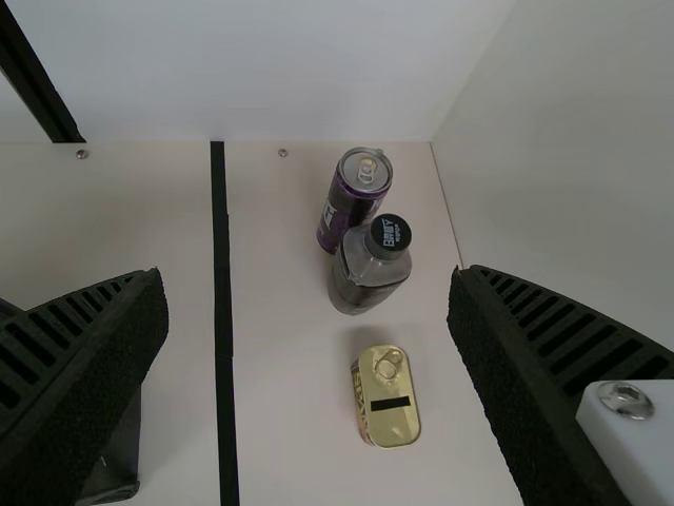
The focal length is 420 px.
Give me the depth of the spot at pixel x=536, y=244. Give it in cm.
42.4

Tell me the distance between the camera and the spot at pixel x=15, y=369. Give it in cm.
7.2

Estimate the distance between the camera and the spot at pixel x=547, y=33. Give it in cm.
38.8

